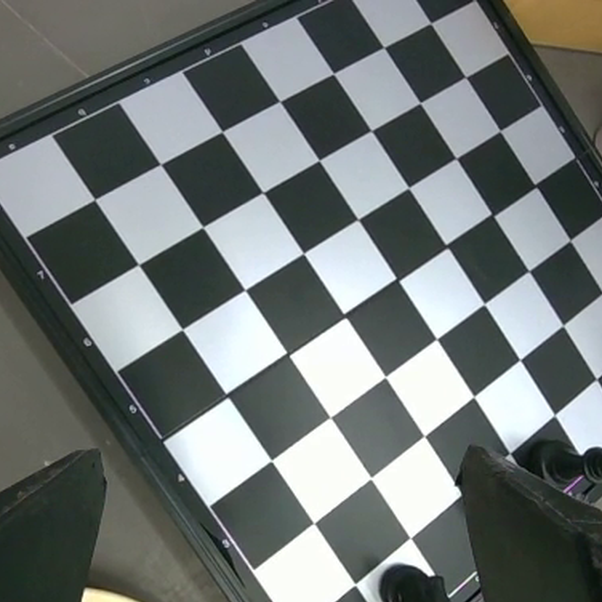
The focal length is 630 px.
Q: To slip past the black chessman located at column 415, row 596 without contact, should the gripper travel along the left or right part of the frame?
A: Left
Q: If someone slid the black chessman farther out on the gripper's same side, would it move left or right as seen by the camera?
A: Right
